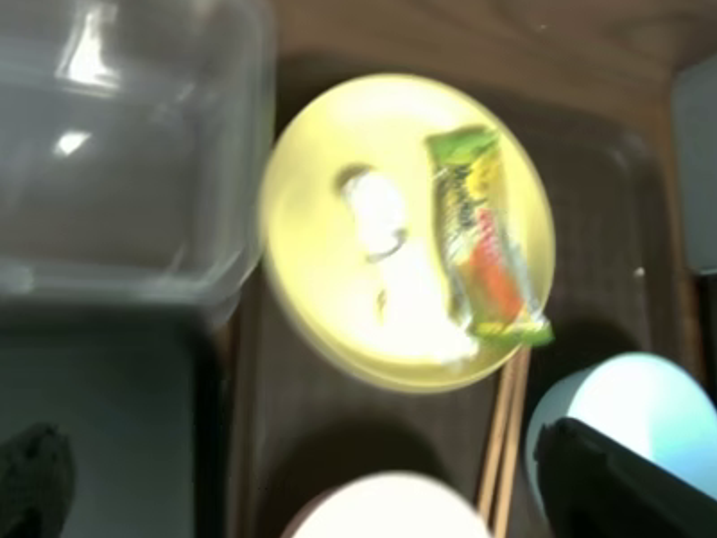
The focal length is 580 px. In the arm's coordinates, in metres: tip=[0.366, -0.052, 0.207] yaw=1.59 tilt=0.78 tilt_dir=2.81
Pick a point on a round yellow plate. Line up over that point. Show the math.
Round yellow plate: pixel (366, 124)
Going straight down, the gripper lands at: (162, 415)
Offset right in the picture ≈ 0.107 m
Offset up in the picture ≈ 0.169 m
Picture right, in the arm's axes = (cos(yaw), sin(yaw)) = (cos(1.59), sin(1.59)) = (-0.019, 1.000)
Picture up, in the arm's axes = (-sin(yaw), cos(yaw)) = (-1.000, -0.019)
Move = offset right · picture right + offset up · picture up = 0.107 · (-0.019, 1.000) + 0.169 · (-1.000, -0.019) = (-0.171, 0.104) m
Goal = tip + move = (0.366, -0.052) + (-0.171, 0.104) = (0.195, 0.052) m
Distance to move = √((-0.171)² + 0.104²) = 0.200 m
Lined up already (within 0.02 m)? 0.200 ≥ 0.02, so no
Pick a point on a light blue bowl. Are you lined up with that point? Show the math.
Light blue bowl: pixel (633, 395)
Going straight down, the gripper lands at: (162, 415)
Offset right in the picture ≈ 0.280 m
Offset up in the picture ≈ 0.013 m
Picture right, in the arm's axes = (cos(yaw), sin(yaw)) = (cos(1.59), sin(1.59)) = (-0.019, 1.000)
Picture up, in the arm's axes = (-sin(yaw), cos(yaw)) = (-1.000, -0.019)
Move = offset right · picture right + offset up · picture up = 0.280 · (-0.019, 1.000) + 0.013 · (-1.000, -0.019) = (-0.018, 0.280) m
Goal = tip + move = (0.366, -0.052) + (-0.018, 0.280) = (0.348, 0.228) m
Distance to move = √((-0.018)² + 0.280²) = 0.281 m
Lined up (within 0.02 m)? 0.281 ≥ 0.02, so no
